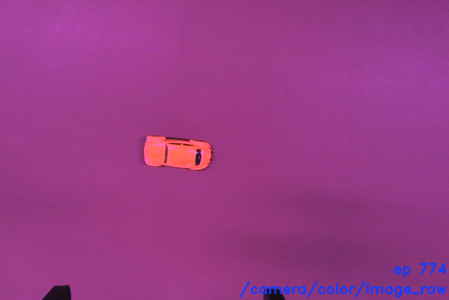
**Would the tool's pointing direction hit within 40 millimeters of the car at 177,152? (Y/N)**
N

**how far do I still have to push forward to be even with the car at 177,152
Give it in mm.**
342 millimeters

